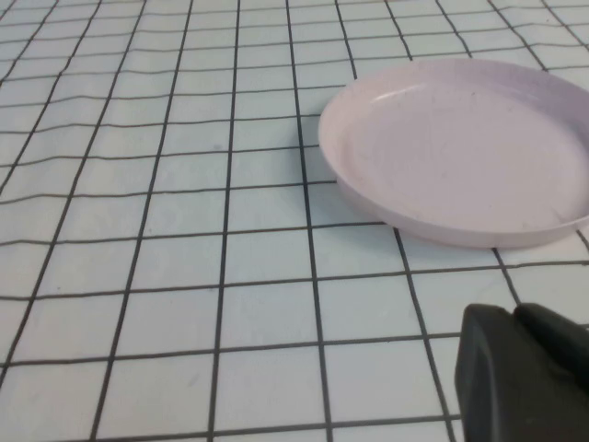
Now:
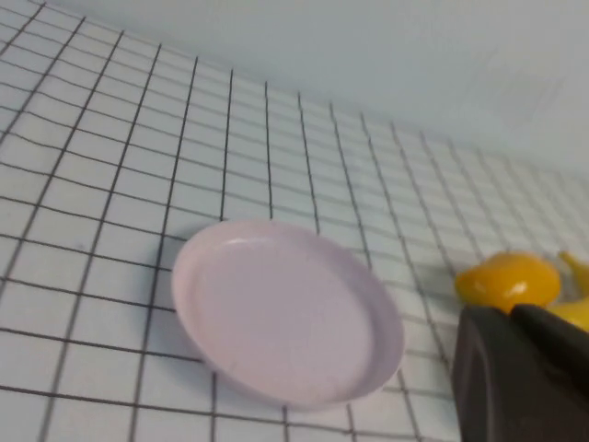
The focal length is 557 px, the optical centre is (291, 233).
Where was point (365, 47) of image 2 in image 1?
out of view
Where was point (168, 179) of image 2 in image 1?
[288, 64]
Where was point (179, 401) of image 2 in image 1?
[364, 265]
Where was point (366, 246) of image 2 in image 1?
[543, 65]
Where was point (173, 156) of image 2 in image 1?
[287, 43]
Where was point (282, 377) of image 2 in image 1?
[481, 215]
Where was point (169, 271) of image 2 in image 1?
[316, 146]
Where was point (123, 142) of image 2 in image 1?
[232, 47]
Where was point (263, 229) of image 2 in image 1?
[408, 77]
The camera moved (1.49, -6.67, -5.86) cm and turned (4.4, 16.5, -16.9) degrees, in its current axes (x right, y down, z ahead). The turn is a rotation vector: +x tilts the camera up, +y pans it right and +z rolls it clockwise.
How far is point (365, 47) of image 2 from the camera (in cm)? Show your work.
In image 1: out of view, so can't triangulate
Depth by eye: about 70.5 cm
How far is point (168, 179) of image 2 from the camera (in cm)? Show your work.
In image 1: (288, 64)
Lens distortion: small
Corrected for the turn = (288, 64) rotated by (-4.4, -16.5, 16.9) degrees = (172, 88)
Disparity in y = 88 - 179 = -91 px
Pixels from centre = 88 - 233 = -145 px
Depth = (focal length * move down - pixels from centre * move ahead) / disparity = (557 * (-6.67) - (-145) * (-5.86)) / (-91) = (-3715.19 - 849.7) / (-91) = -4564.89 / (-91) = 50.2 cm
